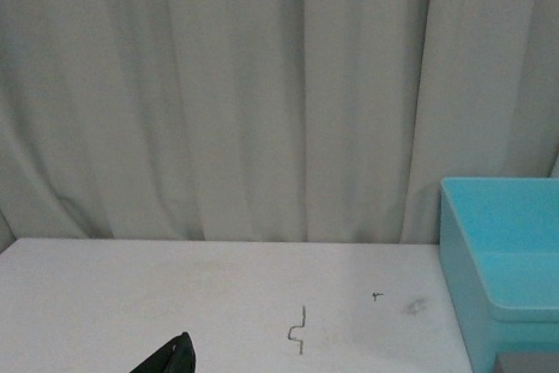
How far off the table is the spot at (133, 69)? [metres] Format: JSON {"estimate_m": 0.225}
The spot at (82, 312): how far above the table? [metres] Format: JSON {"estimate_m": 0.000}
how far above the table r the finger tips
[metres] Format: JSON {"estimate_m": 0.266}
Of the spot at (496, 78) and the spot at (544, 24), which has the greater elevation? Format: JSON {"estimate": "spot at (544, 24)"}
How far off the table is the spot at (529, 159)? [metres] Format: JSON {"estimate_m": 0.116}
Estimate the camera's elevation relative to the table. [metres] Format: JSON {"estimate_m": 0.339}
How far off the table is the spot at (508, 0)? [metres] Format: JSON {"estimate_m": 0.287}
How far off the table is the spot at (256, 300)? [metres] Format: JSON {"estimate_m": 0.000}
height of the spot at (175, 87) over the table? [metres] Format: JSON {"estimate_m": 0.203}
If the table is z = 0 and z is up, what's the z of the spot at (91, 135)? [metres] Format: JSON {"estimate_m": 0.155}
